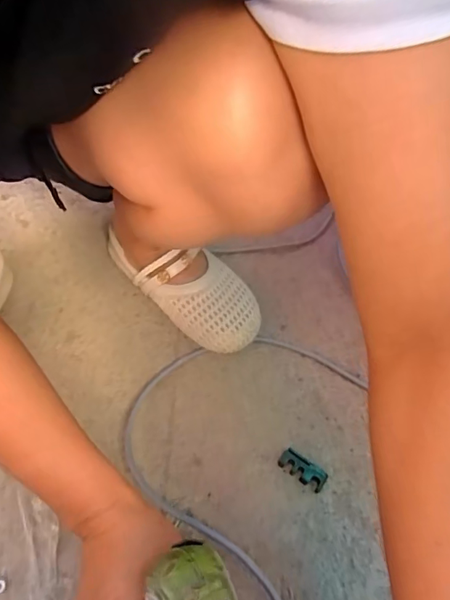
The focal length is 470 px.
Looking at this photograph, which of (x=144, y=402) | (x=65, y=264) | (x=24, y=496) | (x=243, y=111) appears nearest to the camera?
(x=243, y=111)

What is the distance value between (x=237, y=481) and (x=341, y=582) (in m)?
0.139

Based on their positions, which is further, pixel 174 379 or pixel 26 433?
pixel 174 379

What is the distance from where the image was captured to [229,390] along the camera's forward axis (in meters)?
0.559

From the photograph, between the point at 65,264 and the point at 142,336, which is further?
the point at 65,264

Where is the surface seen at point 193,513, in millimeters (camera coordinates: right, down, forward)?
(-33, 220, 476)

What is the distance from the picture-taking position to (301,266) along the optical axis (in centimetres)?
67.3

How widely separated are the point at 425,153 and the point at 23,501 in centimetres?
47.9

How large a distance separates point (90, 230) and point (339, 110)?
0.541 m

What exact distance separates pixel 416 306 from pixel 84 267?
50.8 centimetres

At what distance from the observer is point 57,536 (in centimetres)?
45.2

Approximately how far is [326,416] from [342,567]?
15.6 centimetres

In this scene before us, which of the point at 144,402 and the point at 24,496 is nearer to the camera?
the point at 24,496

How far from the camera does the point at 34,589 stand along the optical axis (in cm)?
42.8

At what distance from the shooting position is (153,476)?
49.2cm

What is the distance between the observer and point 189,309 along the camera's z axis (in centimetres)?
56.0

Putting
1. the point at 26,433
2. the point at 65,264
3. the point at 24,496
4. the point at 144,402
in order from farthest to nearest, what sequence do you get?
the point at 65,264, the point at 144,402, the point at 24,496, the point at 26,433

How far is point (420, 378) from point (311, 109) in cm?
13.5

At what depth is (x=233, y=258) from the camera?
0.683 m

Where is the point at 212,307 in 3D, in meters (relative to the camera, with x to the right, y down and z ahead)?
(-0.015, 0.009, 0.559)

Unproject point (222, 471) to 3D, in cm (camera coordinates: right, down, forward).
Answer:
(-0.3, 18.6, 50.3)

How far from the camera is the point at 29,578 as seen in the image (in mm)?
434

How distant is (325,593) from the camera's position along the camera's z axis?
1.458ft
